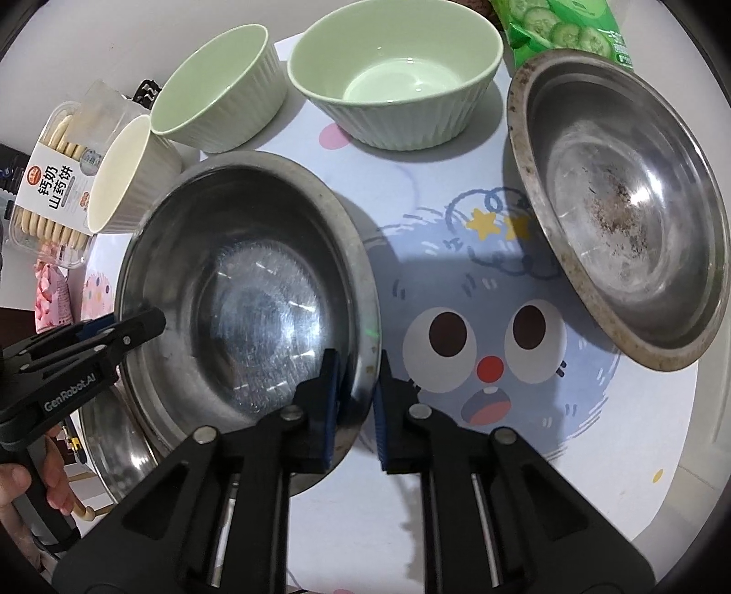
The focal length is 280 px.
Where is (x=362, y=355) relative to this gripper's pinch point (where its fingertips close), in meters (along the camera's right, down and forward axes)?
(0.002, -0.012, -0.029)

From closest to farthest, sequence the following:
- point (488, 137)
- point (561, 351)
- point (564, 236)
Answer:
point (564, 236), point (561, 351), point (488, 137)

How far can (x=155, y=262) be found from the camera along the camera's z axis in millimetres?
161

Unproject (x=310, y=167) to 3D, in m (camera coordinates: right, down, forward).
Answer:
(-0.028, -0.079, 0.173)

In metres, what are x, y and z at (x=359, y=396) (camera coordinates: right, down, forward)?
(0.002, 0.040, 0.098)

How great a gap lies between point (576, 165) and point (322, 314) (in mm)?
189

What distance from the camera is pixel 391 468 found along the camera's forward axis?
64mm

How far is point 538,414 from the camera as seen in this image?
0.120 m

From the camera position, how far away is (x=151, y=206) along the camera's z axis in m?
0.144

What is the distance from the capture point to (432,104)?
3.86 inches

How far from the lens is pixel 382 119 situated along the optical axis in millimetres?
112

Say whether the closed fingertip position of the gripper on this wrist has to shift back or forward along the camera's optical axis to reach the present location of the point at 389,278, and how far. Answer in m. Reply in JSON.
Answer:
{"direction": "forward", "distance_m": 0.022}

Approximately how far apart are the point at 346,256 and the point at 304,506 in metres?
0.173

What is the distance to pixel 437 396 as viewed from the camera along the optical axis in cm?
13.7

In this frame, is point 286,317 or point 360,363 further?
point 286,317

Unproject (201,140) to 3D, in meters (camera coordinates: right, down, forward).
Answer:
(-0.111, -0.108, 0.162)

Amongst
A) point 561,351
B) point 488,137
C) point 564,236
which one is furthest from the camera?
point 488,137

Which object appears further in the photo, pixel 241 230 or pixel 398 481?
pixel 241 230

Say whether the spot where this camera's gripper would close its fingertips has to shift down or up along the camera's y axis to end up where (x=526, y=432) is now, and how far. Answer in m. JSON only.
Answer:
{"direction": "down", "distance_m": 0.045}

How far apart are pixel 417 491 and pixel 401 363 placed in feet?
0.277

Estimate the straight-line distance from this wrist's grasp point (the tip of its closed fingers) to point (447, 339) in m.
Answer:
0.050

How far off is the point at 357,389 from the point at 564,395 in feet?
0.399

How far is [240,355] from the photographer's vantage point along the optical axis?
0.561ft

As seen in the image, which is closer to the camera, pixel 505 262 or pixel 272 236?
pixel 505 262

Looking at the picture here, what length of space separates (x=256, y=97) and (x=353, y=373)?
0.180m

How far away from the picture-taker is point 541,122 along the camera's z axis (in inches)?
4.19

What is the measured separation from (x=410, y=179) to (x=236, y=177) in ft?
0.323
